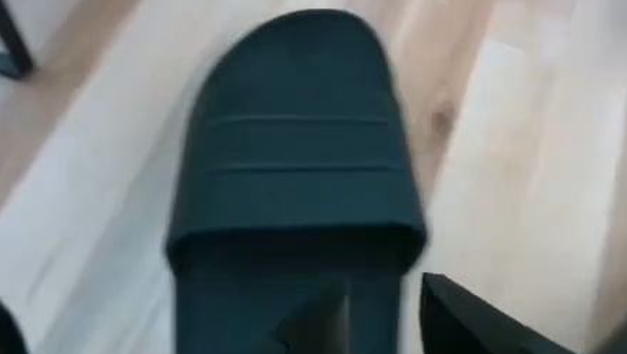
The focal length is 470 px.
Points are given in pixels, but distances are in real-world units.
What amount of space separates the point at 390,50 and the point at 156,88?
12.5cm

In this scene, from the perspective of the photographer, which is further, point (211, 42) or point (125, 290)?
point (211, 42)

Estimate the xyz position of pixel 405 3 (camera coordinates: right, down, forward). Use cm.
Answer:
(5.4, -10.1, 27.5)

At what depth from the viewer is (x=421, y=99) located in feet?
0.823

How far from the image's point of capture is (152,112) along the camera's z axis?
0.779ft

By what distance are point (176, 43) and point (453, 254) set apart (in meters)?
0.179

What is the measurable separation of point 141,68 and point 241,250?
0.130m

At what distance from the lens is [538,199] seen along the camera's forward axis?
23.2cm

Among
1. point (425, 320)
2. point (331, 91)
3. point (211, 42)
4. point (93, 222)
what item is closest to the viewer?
point (425, 320)

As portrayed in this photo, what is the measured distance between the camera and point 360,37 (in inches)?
8.48

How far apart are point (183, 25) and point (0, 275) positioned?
0.491ft

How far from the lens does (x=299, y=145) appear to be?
6.68 inches

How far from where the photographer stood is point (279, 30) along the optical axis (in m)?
0.219

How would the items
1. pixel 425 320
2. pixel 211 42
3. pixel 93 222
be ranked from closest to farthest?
pixel 425 320 → pixel 93 222 → pixel 211 42

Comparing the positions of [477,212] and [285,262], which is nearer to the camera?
[285,262]

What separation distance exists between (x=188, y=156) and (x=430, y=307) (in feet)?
0.376

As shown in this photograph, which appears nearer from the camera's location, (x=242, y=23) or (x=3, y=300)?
(x=3, y=300)

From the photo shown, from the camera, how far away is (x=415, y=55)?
262 millimetres

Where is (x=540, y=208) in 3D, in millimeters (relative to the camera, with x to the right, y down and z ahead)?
(117, 16, 230)

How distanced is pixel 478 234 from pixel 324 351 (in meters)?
0.176

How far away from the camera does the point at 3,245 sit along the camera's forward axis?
207 millimetres

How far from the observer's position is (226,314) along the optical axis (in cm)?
17.0

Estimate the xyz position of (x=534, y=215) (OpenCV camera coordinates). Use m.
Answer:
(0.113, 0.020, 0.228)
